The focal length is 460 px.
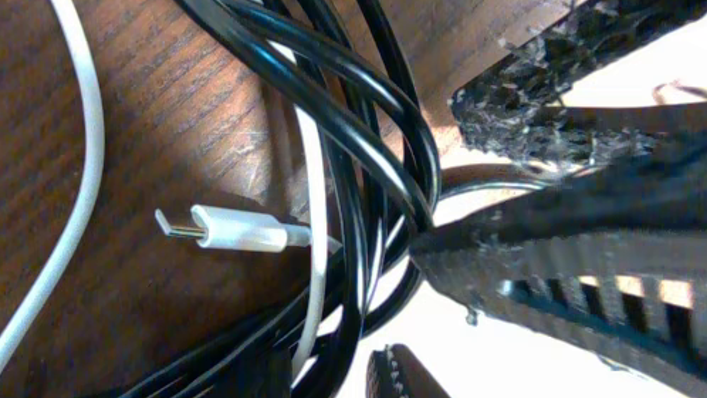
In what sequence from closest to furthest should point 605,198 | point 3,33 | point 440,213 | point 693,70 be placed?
1. point 605,198
2. point 3,33
3. point 440,213
4. point 693,70

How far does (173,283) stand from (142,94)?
37 mm

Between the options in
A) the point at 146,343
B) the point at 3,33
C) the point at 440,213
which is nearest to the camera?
the point at 3,33

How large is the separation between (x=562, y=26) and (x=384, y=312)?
0.220ft

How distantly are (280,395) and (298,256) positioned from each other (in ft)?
0.101

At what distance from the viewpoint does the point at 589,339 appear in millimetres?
72

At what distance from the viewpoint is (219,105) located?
88 mm

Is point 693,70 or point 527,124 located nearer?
point 527,124

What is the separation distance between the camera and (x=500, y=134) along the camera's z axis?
0.333 feet

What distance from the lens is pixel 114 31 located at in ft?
0.255

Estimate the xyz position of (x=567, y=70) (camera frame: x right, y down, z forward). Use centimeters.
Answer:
(3.9, -2.4, 8.7)

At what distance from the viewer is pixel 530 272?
0.220 ft

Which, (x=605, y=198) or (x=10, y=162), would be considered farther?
(x=10, y=162)

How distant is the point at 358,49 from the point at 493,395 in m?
0.108

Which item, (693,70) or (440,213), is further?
(693,70)

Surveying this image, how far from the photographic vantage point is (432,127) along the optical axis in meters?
0.111

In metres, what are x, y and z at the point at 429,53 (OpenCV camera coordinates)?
(0.017, -0.033, 0.106)

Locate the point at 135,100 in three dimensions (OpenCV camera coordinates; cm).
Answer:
(-3.9, -1.8, 8.1)

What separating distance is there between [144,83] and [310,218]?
42 millimetres

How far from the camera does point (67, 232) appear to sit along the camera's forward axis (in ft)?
0.263

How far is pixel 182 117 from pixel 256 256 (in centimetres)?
3.2

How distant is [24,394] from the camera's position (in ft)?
0.270

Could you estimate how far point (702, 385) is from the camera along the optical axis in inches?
2.50
